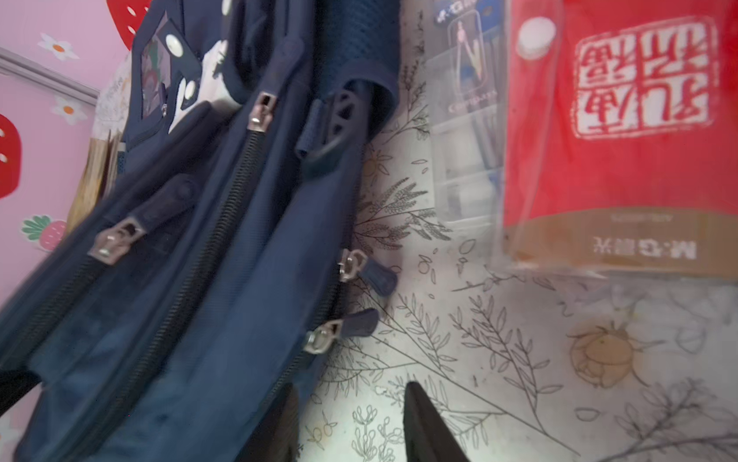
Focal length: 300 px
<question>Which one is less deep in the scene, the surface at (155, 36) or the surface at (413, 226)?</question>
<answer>The surface at (413, 226).</answer>
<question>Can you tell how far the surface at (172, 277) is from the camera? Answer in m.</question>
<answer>0.109 m.</answer>
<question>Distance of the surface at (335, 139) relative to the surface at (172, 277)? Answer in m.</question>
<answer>0.082 m.</answer>
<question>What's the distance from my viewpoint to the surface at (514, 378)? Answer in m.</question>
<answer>0.125 m.</answer>
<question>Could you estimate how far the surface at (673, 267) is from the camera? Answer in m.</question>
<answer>0.099 m.</answer>
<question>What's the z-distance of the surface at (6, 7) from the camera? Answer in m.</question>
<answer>0.496 m.</answer>
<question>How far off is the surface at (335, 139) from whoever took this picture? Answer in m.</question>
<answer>0.123 m.</answer>
